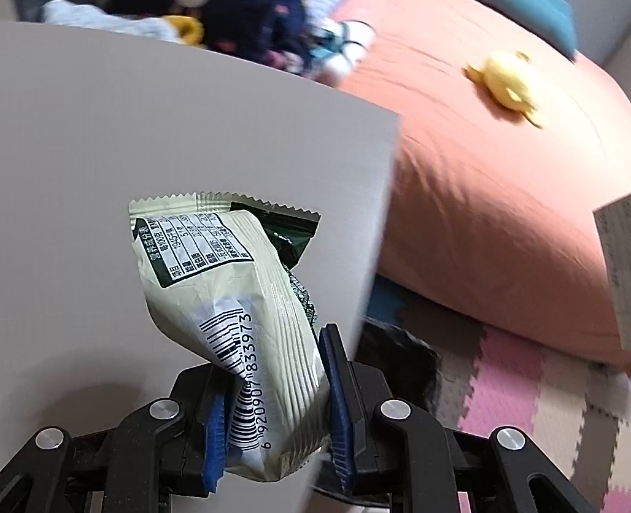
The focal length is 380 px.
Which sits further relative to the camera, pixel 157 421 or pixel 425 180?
pixel 425 180

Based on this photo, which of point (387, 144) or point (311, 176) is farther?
point (387, 144)

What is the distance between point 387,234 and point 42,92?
0.745 metres

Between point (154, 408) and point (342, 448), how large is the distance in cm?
4.3

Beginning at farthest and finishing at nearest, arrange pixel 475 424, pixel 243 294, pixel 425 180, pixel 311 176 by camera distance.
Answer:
pixel 475 424 → pixel 425 180 → pixel 311 176 → pixel 243 294

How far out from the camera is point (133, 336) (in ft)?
0.593

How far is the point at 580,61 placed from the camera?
1.449 m

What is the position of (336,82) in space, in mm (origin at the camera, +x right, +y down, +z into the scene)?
(46, -345, 700)

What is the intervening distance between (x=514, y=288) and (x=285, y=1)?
0.846 meters

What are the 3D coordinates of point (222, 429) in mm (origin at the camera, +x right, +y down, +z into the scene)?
(-21, 41, 82)

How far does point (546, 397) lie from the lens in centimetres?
106.3

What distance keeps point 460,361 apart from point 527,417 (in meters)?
0.336

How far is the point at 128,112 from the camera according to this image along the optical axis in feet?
0.809

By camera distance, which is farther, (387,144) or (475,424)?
(475,424)

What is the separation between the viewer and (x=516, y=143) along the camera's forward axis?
841 millimetres

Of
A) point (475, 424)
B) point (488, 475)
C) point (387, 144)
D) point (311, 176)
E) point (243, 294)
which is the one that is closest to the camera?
point (488, 475)

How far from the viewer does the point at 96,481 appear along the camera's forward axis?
5.9cm

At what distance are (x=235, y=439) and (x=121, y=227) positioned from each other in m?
0.166

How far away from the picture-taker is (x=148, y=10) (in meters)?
0.414

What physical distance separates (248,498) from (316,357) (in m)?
0.117

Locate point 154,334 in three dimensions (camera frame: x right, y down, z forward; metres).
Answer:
(-0.084, 0.041, 0.185)

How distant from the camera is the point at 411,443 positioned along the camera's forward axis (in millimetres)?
68

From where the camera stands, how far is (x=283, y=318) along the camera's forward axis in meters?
0.096
